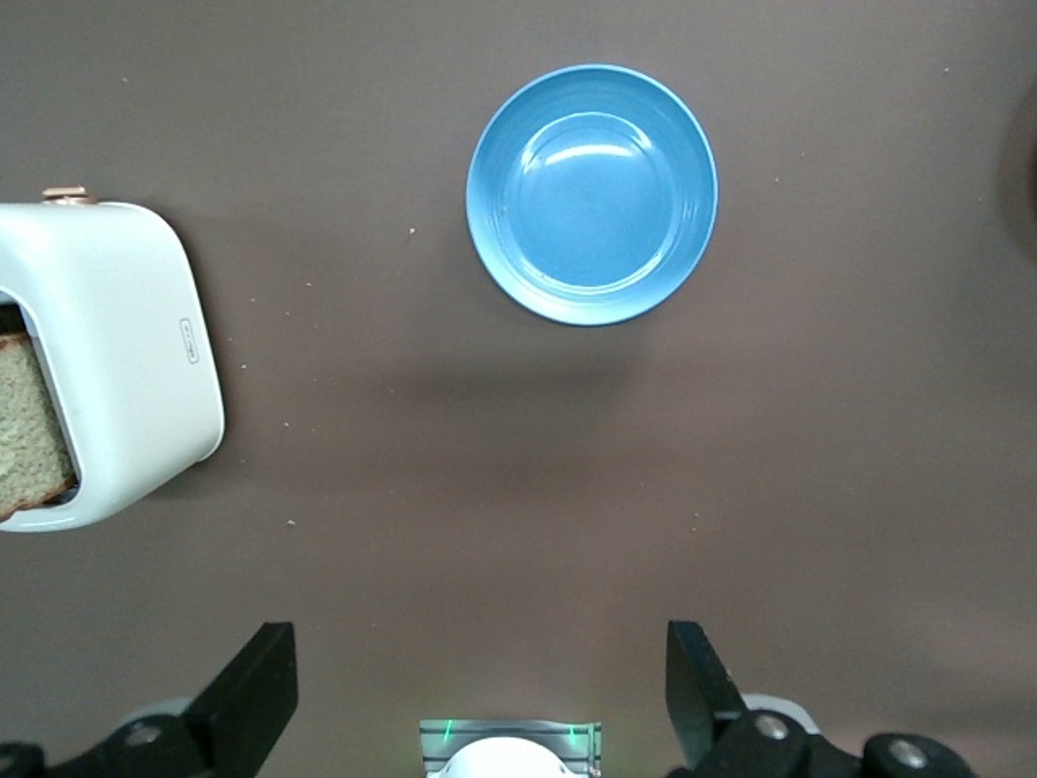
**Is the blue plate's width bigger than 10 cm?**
yes

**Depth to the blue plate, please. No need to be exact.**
approx. 51 cm

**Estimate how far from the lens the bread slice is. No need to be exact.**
approx. 41 cm

